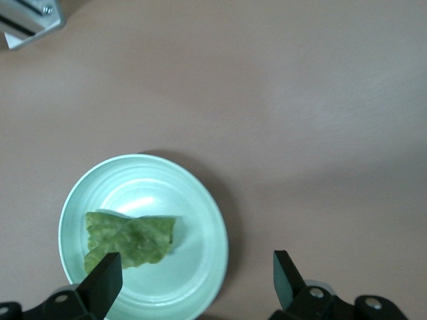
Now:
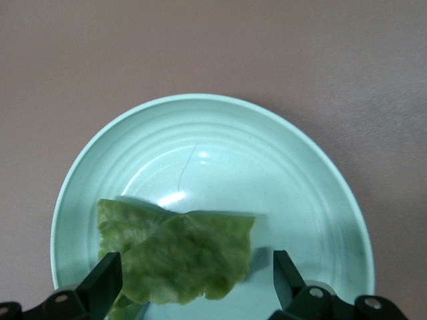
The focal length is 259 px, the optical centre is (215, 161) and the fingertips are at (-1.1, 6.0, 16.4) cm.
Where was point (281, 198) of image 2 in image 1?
[189, 207]
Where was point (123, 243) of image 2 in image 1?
[102, 236]
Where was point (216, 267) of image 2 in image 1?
[153, 246]
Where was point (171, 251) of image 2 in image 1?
[129, 239]
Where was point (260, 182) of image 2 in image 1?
[178, 198]
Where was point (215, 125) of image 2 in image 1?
[151, 168]
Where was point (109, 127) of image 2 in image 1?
[91, 171]
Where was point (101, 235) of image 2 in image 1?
[89, 233]
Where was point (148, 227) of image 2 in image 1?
[116, 226]
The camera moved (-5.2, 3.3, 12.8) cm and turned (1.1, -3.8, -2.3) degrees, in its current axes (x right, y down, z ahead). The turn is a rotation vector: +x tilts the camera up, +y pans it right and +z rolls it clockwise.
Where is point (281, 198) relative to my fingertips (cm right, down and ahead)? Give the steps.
Same point in image 1: (189, 207)
Lens distortion: small
With the camera's turn undone = (189, 207) rotated by (-1.1, 3.8, 2.3) degrees = (204, 211)
Shift in x = 204 − 281 = -77 px
Pixels from centre = 204 − 215 = -11 px
Depth = (focal length × move right − pixels from centre × move ahead) ÷ shift = (259 × (-5.2) − (-11) × 12.8) ÷ (-77) = (-1346.8 − (-140.8)) ÷ (-77) = -1206 ÷ (-77) = 15.7 cm
Right of the camera = (x − centre x) × depth ÷ focal length = (281 − 215) × 15.7 ÷ 259 = 4.0 cm
Down from the camera = (y − centre y) × depth ÷ focal length = (198 − 161) × 15.7 ÷ 259 = 2.2 cm
From the fingertips = (right, down, depth) − fingertips = (4.0, 2.2, 15.7) − (-1.1, 6.0, 16.4) = (5.1, -3.8, -0.7) cm
Between the fingers? no
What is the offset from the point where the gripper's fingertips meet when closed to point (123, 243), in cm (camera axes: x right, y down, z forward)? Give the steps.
Same point in image 1: (102, 236)
Lens distortion: small
With the camera's turn undone = (102, 236) rotated by (-1.1, 3.8, 2.3) degrees = (118, 235)
Shift in y = 235 − 243 = -8 px, too small to triangulate
Depth by eye ≈ 16.8 cm
Right of the camera = (x − centre x) × depth ÷ focal length = (123 − 215) × 16.8 ÷ 259 = -6.0 cm
Down from the camera = (y − centre y) × depth ÷ focal length = (243 − 161) × 16.8 ÷ 259 = 5.3 cm
From the fingertips = (right, down, depth) − fingertips = (-6.0, 5.3, 16.8) − (-1.1, 6.0, 16.4) = (-4.9, -0.7, 0.4) cm
Between the fingers? maybe
